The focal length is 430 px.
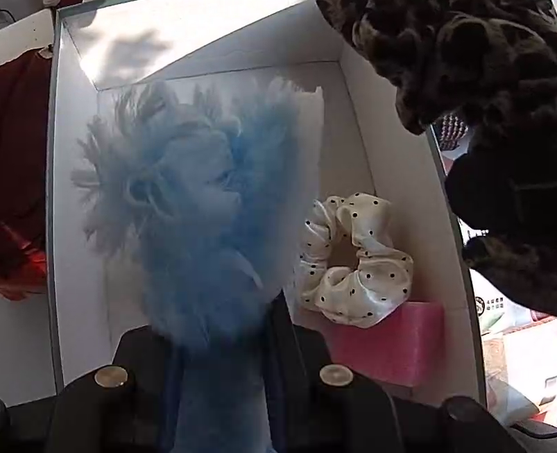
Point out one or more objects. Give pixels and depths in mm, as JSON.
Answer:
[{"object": "white box", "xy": [202, 48], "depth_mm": 285}]

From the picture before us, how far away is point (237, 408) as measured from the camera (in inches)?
3.98

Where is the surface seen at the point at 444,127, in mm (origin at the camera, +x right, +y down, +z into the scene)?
(120, -67, 281)

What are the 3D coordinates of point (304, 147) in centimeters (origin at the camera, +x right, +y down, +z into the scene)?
(0.6, -1.9, 10.2)

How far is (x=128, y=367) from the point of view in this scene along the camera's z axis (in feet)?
0.270

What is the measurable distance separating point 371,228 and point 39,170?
0.467 meters

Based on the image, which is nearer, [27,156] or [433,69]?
[433,69]

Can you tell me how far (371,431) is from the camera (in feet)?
0.220

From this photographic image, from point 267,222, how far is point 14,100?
59.7 cm

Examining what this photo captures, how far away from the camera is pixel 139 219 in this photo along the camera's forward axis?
0.272ft

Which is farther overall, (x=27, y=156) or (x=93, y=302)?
(x=27, y=156)

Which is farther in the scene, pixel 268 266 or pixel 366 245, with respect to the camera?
pixel 366 245

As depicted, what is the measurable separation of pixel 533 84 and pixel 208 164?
70 mm

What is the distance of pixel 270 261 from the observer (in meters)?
0.099

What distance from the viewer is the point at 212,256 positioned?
0.295ft

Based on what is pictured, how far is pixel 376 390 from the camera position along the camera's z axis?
7.8 cm

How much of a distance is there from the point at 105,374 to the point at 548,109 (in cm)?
10.4

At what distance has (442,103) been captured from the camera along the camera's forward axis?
0.082 m
